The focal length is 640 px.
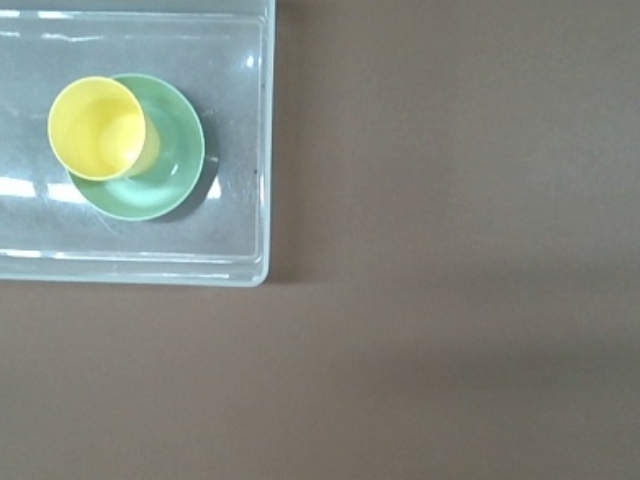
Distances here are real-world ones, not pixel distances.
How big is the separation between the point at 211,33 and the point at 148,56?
0.06 metres

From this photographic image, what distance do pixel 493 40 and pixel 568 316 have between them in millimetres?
259

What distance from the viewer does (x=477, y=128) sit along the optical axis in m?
0.58

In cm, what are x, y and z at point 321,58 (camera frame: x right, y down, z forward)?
(0.1, -16.0, 57.9)

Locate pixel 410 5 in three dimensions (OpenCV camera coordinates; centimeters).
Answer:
(7.9, -20.5, 58.0)

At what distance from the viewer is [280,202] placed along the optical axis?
58.0 cm

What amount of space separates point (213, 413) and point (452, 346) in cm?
23.1

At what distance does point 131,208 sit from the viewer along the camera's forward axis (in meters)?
0.55

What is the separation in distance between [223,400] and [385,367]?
0.15m

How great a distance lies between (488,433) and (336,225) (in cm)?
24.2

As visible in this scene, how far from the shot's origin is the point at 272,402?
581mm

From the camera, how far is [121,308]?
57.7 cm

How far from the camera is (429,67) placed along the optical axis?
58.1cm

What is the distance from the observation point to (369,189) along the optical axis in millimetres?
581

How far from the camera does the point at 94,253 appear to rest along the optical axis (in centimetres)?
57.8

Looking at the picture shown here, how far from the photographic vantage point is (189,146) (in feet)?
1.79

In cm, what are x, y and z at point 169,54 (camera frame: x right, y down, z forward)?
(-13.5, -16.4, 57.7)
